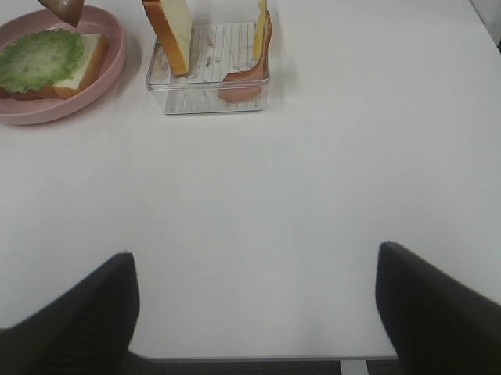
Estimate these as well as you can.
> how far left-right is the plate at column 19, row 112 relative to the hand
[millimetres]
From here, 262 millimetres to the left.
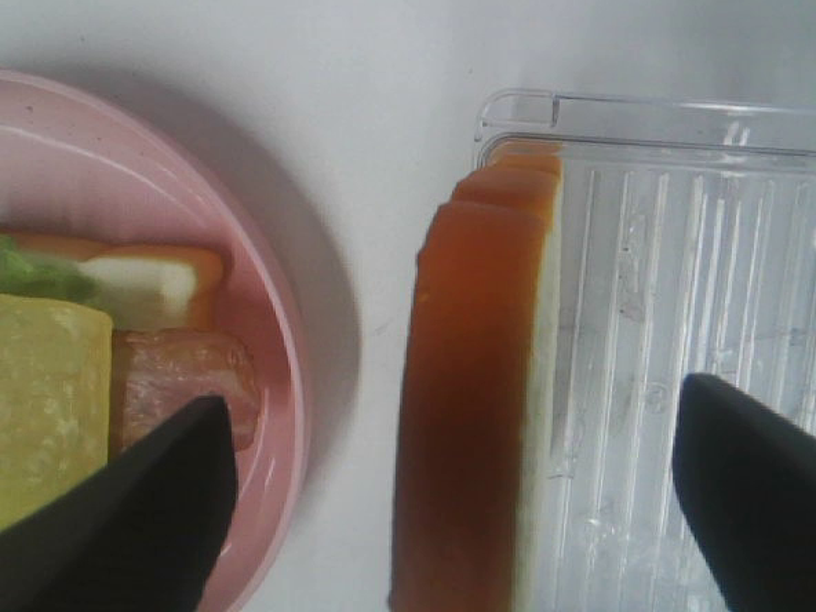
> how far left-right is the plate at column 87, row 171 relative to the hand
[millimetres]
From here, 119 millimetres to the left.
